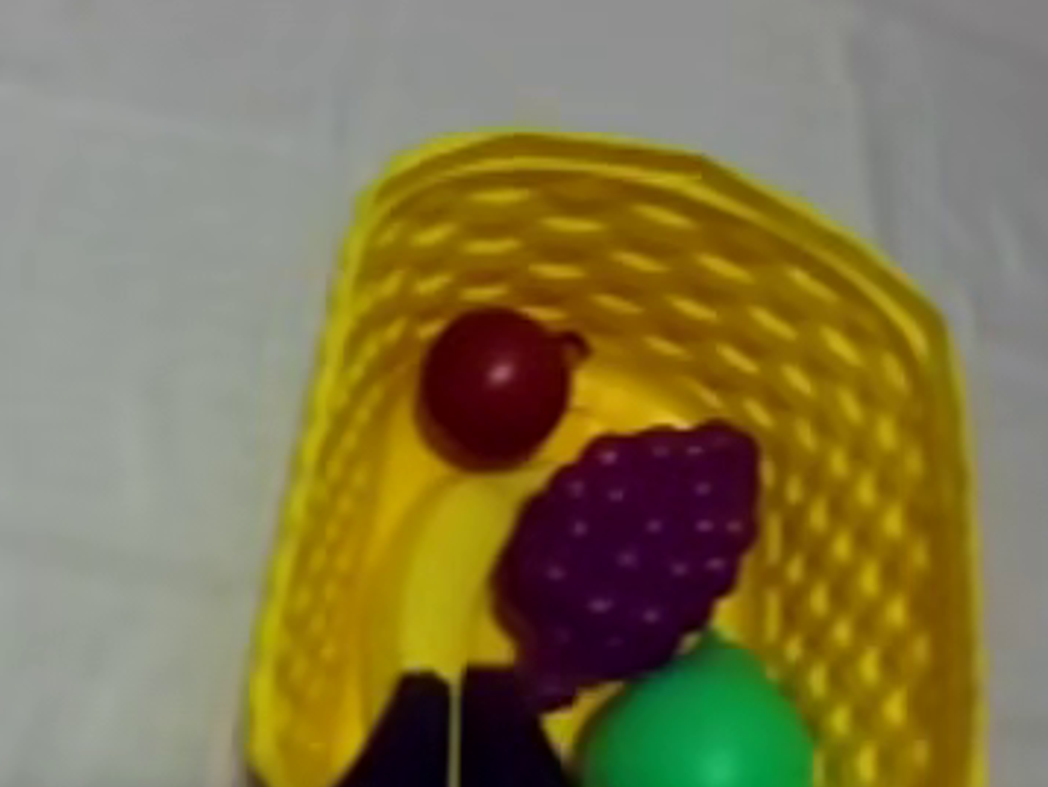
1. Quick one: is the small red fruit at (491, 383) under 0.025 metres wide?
no
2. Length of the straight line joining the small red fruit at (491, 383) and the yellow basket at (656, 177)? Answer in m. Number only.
0.077
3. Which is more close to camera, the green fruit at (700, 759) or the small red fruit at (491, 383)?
green fruit
